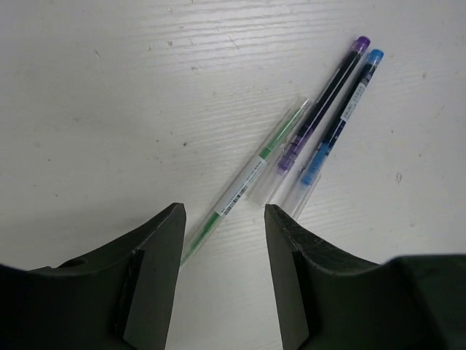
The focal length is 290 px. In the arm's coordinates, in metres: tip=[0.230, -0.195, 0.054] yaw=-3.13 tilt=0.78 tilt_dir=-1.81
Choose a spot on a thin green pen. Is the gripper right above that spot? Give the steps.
Thin green pen: pixel (247, 176)
Where the gripper would land: (209, 193)
Error right in the picture ≈ 0.027 m
Error up in the picture ≈ 0.012 m
Picture right, in the arm's axes = (cos(yaw), sin(yaw)) = (cos(-3.13), sin(-3.13)) = (-1.000, -0.012)
Picture up, in the arm's axes = (-sin(yaw), cos(yaw)) = (0.012, -1.000)
Move = error right * picture right + error up * picture up = 0.027 * (-1.000, -0.012) + 0.012 * (0.012, -1.000) = (-0.027, -0.012) m
Target = tip + move = (0.230, -0.195) + (-0.027, -0.012) = (0.203, -0.207) m
Distance to move = sqrt((-0.027)^2 + (-0.012)^2) = 0.030 m
Lined up (within 0.02 m)? 0.030 >= 0.02, so no
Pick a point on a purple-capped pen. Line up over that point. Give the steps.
Purple-capped pen: pixel (320, 109)
Where the gripper would land: (209, 193)
Error right in the picture ≈ 0.079 m
Error up in the picture ≈ 0.057 m
Picture right, in the arm's axes = (cos(yaw), sin(yaw)) = (cos(-3.13), sin(-3.13)) = (-1.000, -0.012)
Picture up, in the arm's axes = (-sin(yaw), cos(yaw)) = (0.012, -1.000)
Move = error right * picture right + error up * picture up = 0.079 * (-1.000, -0.012) + 0.057 * (0.012, -1.000) = (-0.078, -0.058) m
Target = tip + move = (0.230, -0.195) + (-0.078, -0.058) = (0.152, -0.253) m
Distance to move = sqrt((-0.078)^2 + (-0.058)^2) = 0.097 m
Lined up to begin with (within 0.02 m)? 0.097 >= 0.02, so no
